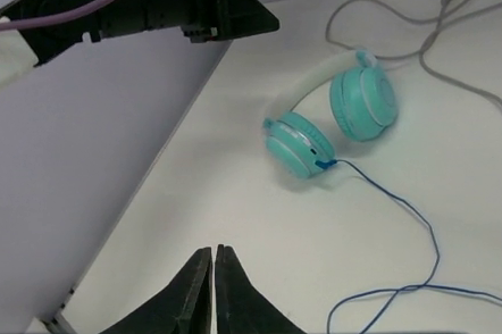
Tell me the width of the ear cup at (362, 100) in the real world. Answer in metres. 0.072 metres
